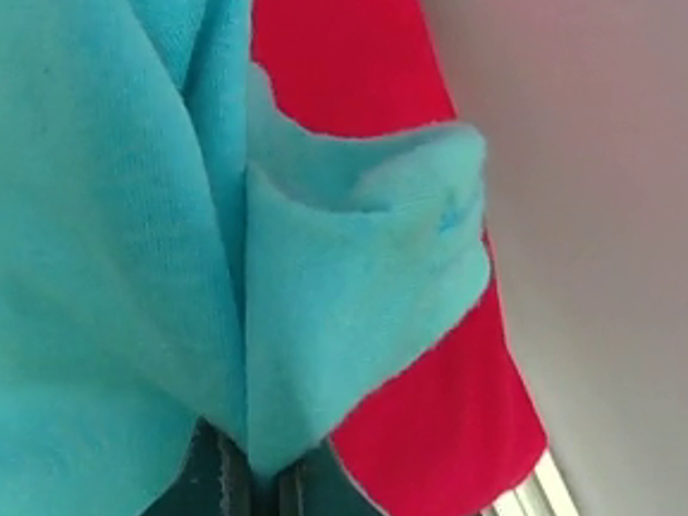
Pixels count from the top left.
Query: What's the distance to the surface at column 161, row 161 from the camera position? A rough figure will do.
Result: 12 cm
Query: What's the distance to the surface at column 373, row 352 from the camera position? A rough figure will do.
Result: 13 cm
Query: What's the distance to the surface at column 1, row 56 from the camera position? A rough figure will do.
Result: 13 cm
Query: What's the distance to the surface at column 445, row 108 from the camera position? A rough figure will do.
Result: 31 cm
